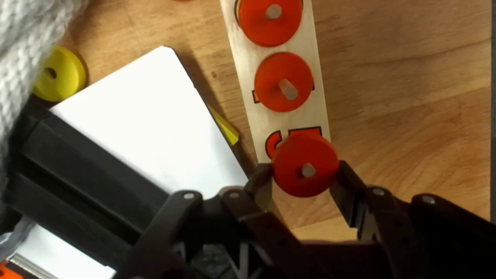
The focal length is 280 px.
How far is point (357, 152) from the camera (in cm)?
22.0
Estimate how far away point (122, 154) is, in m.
0.19
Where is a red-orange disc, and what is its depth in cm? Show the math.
Pixel: (283, 66)
Opposite edges: (284, 52), (284, 112)
Size in the image = 112 - 52 = 60 px
Real size ≈ 3.7 cm
Depth = focal length * real size / size in the image = 280 * 3.7 / 60 = 17.3 cm
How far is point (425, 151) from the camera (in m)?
0.22
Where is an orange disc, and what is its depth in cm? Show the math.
Pixel: (305, 150)
Opposite edges: (272, 168), (338, 161)
Size in the image = sqrt((338 - 272)^2 + (168 - 161)^2) = 66 px
Real size ≈ 3.5 cm
Depth = focal length * real size / size in the image = 280 * 3.5 / 66 = 14.8 cm
